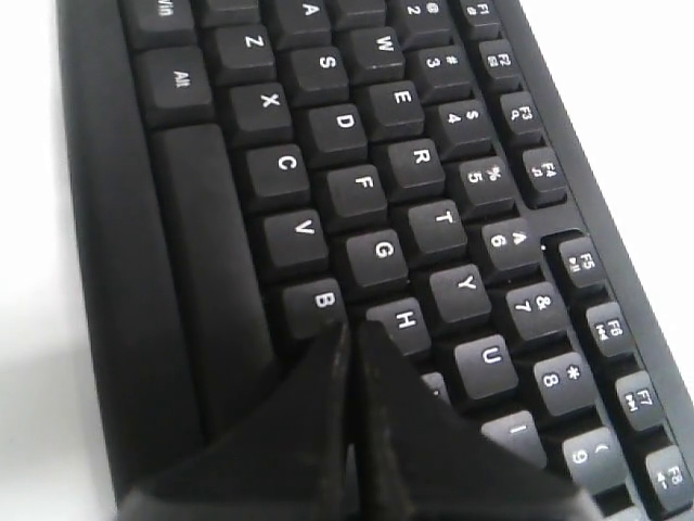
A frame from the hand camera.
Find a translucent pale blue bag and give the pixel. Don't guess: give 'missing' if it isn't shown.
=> missing
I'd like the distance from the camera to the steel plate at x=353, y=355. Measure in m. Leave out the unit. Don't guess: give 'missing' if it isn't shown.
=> missing
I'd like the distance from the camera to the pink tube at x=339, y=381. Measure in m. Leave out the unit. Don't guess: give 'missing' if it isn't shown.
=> missing
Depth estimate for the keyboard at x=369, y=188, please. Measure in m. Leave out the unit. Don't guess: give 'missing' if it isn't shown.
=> 0.144
